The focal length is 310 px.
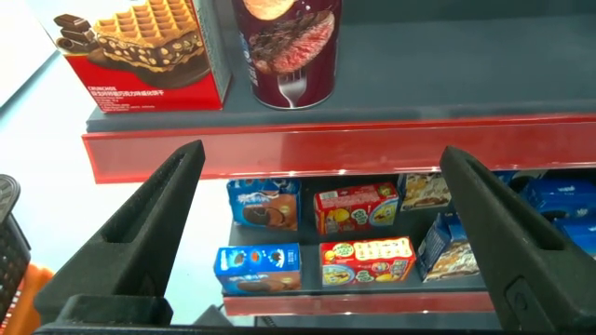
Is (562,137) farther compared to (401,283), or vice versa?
(401,283)

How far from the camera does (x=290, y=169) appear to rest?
0.769ft

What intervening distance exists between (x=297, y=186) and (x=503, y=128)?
1.071 ft

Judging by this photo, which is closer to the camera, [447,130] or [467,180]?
[467,180]

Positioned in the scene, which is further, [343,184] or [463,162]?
[343,184]

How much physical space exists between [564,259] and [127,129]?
0.245 meters

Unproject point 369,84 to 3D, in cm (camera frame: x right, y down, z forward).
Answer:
(5.6, -6.9, 24.0)

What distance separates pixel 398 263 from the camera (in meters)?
0.439

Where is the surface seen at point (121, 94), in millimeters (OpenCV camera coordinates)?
(-124, -54, 212)

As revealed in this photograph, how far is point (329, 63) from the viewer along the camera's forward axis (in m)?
0.208

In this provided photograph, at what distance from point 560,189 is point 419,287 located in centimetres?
24.4

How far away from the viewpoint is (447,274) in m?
0.461

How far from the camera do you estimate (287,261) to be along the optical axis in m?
0.445

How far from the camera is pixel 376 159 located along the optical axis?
0.761ft

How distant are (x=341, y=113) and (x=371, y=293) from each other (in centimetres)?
34.8

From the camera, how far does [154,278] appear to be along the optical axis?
0.084 metres

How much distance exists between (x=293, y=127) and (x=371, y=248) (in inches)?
11.35

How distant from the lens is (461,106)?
0.221 m

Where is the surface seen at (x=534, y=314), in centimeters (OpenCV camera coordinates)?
(5.8, 3.5, 7.4)

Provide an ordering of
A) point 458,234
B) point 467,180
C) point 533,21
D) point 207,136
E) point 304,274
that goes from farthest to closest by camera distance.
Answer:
point 304,274, point 458,234, point 533,21, point 207,136, point 467,180

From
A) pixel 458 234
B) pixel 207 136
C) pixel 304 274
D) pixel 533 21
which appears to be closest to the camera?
pixel 207 136

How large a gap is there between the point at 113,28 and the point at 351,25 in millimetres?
213

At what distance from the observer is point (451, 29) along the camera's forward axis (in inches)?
11.56
